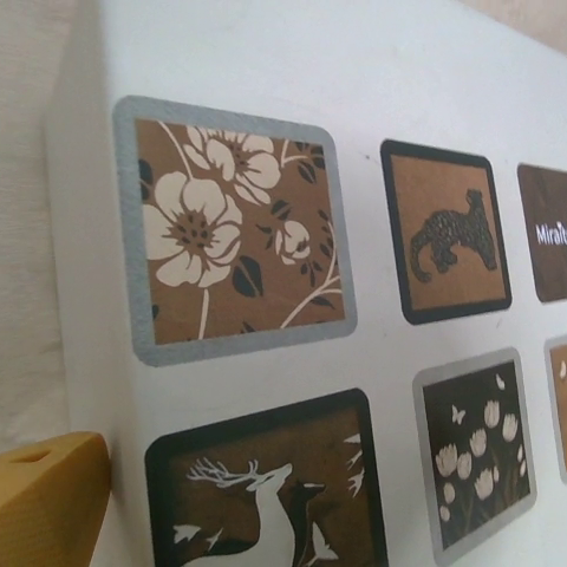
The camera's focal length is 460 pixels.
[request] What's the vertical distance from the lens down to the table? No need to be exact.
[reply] It's 6 inches up.
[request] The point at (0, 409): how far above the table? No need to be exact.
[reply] Its height is 0 inches.
